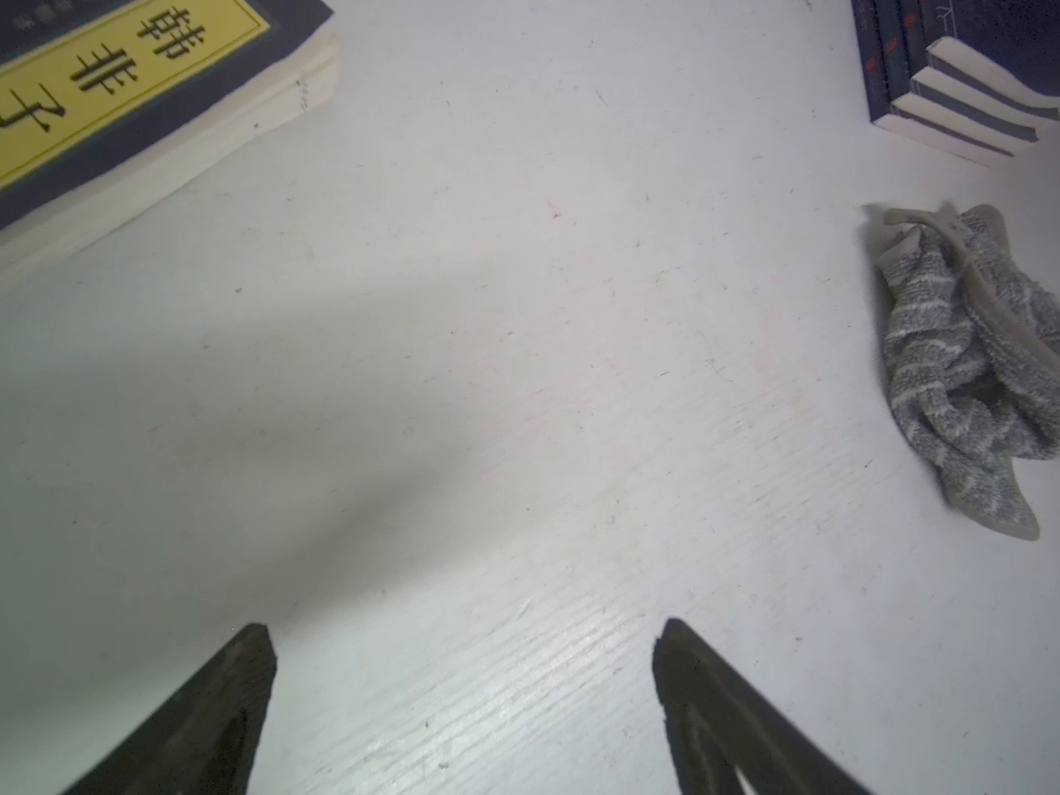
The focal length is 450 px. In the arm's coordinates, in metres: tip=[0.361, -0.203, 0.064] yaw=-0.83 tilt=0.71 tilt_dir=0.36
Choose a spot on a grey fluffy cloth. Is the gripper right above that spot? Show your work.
Grey fluffy cloth: at (985, 349)
Where the gripper would land: (415, 585)
Gap right in the picture ≈ 0.283 m
Gap up in the picture ≈ 0.093 m
Picture right, in the arm's axes = (cos(yaw), sin(yaw)) = (cos(-0.83), sin(-0.83)) = (0.675, -0.738)
Picture up, in the arm's axes = (-sin(yaw), cos(yaw)) = (0.738, 0.675)
Move = gap right × picture right + gap up × picture up = 0.283 × (0.675, -0.738) + 0.093 × (0.738, 0.675) = (0.260, -0.146) m
Goal = tip + move = (0.361, -0.203) + (0.260, -0.146) = (0.621, -0.349) m
Distance to move = √(0.260² + (-0.146)²) = 0.298 m
Lined up (within 0.02 m)? 0.298 ≥ 0.02, so no
